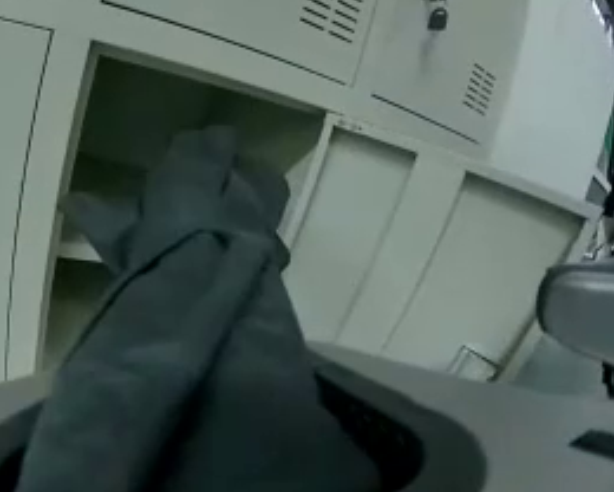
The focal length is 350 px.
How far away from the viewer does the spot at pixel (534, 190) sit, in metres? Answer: 0.281 metres
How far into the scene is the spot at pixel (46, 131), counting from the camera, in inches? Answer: 8.5 inches
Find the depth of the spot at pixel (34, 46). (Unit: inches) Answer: 7.1 inches
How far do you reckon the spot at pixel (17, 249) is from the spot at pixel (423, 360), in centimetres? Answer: 38.7 centimetres
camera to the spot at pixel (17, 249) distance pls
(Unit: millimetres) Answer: 245 millimetres
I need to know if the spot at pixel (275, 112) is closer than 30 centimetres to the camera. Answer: no
